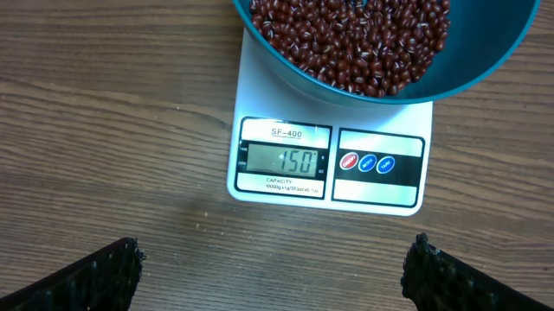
(1) how far is the display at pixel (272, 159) from the camera along each axis (x right, y down, z forward)? give three numbers in centimeters.
Solution: (-0.5, 0.2, 21.0)
